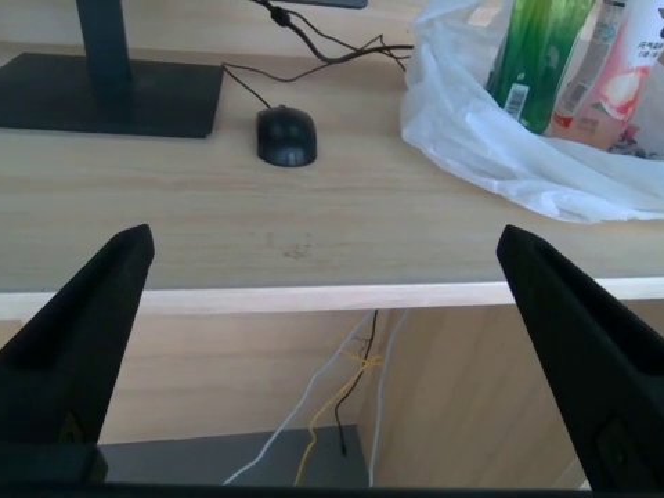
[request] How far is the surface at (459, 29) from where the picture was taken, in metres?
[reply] 0.488 m
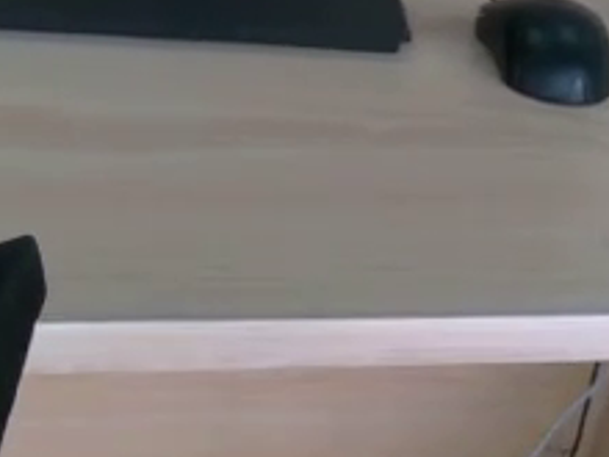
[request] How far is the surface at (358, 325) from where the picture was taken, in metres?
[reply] 0.253 m
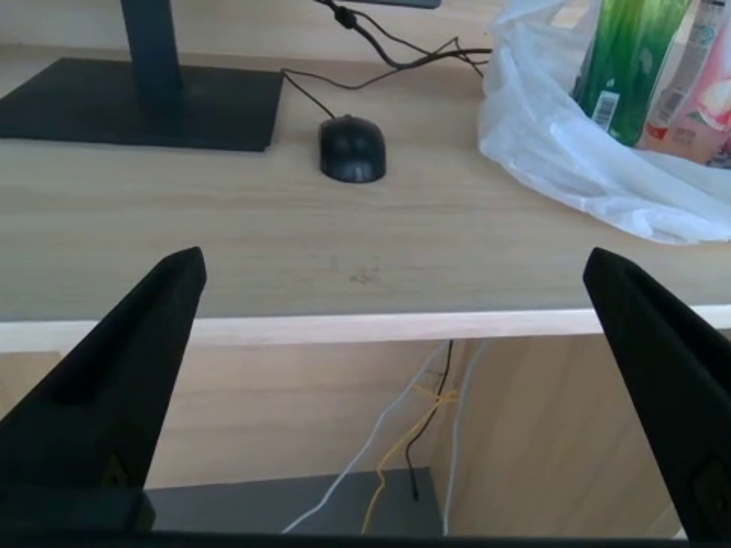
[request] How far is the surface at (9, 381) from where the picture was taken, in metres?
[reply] 0.684 m
